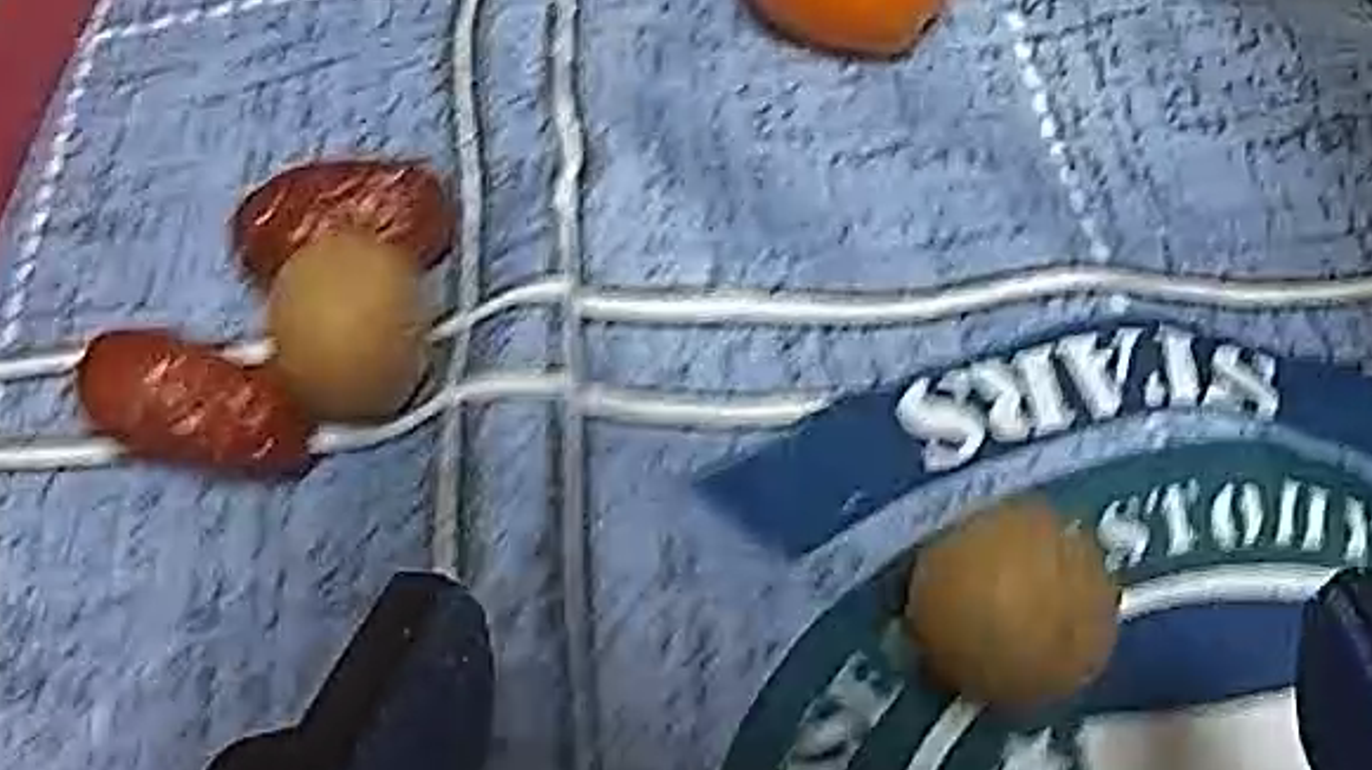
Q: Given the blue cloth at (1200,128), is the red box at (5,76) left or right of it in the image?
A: left
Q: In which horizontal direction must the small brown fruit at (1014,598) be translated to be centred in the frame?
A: left
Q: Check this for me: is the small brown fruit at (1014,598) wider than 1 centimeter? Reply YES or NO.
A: YES
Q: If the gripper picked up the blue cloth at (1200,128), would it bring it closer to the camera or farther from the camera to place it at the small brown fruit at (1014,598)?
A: closer
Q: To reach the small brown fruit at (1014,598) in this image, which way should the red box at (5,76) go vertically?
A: down
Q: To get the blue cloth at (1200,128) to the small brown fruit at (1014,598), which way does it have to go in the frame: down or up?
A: down
